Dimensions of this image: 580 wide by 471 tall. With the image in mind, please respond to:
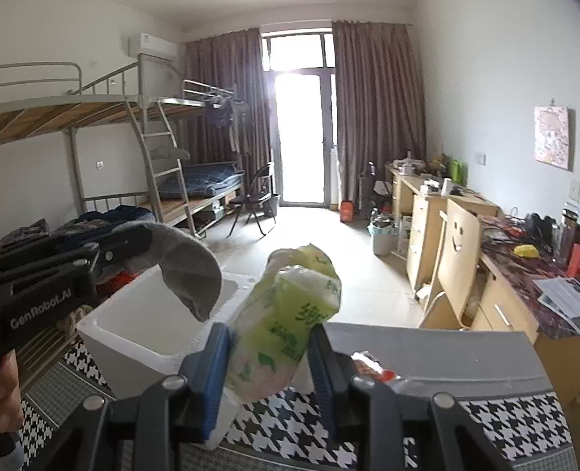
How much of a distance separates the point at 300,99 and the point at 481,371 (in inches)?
147.61

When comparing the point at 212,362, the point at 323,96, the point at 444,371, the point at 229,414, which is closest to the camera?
the point at 212,362

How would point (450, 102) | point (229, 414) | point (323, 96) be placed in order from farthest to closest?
1. point (323, 96)
2. point (450, 102)
3. point (229, 414)

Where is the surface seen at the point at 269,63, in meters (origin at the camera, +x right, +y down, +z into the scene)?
(-0.235, -2.426, 3.310)

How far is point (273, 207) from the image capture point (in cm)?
336.6

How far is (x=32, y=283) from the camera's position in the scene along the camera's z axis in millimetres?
77

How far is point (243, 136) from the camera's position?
348.6cm

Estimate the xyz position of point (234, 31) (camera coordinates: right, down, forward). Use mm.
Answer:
(-709, -2935, 3055)

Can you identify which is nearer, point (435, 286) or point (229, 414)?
point (229, 414)

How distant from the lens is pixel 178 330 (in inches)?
14.50

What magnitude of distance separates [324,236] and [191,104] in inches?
74.78

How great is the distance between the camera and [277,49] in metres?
3.237

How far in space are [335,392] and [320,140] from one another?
380.3 centimetres

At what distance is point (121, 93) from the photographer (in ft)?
7.499

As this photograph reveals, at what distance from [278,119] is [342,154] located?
1.006 metres

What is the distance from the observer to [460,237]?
37.05 inches

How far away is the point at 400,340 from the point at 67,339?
5.598 feet

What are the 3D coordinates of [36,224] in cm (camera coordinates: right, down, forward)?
(-191.5, -14.7, 141.8)

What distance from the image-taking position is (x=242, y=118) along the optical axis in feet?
11.058

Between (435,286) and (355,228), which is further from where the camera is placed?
(355,228)

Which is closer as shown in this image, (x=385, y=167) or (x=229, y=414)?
(x=229, y=414)

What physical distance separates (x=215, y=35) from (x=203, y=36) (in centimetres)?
19.0

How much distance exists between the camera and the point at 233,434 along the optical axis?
0.273m
